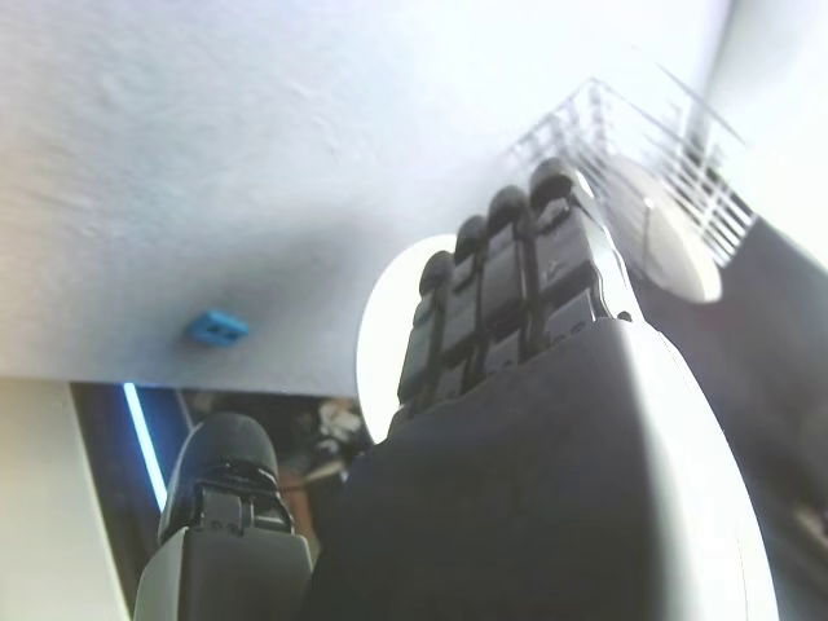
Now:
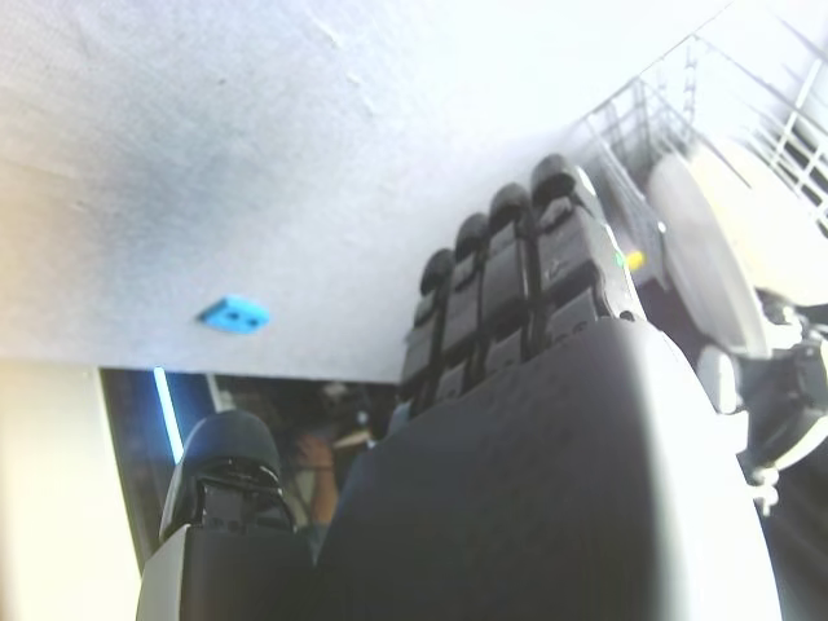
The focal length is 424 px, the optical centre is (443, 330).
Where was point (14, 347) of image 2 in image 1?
[17, 362]
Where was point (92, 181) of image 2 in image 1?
[102, 210]
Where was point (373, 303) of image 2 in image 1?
[342, 316]
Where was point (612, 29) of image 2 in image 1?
[526, 77]
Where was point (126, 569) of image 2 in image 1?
[110, 590]
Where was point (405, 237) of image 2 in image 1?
[368, 254]
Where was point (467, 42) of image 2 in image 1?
[409, 91]
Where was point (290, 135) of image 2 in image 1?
[267, 168]
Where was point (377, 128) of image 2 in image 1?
[339, 161]
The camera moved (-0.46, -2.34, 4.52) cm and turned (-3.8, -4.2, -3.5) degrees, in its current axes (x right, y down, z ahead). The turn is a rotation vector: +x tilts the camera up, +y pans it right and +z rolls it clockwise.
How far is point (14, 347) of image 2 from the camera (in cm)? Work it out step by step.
Match in image 1: (17, 362)
Lens distortion: too large to triangulate
Estimated depth ≈ 24.0 cm
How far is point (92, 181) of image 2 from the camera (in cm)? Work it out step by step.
Match in image 1: (102, 210)
Lens distortion: small
With the camera's turn undone = (102, 210) rotated by (3.8, 4.2, 3.5) degrees = (152, 167)
Disparity in x = 152 − 92 = 60 px
Pixels from centre = 152 − 443 = -291 px
Depth = (focal length × move right − pixels from centre × move ahead) / disparity = (424 × (-0.46) − (-291) × 4.52) / 60 = (-195.04 − (-1315.32)) / 60 = 1120.28 / 60 = 18.7 cm
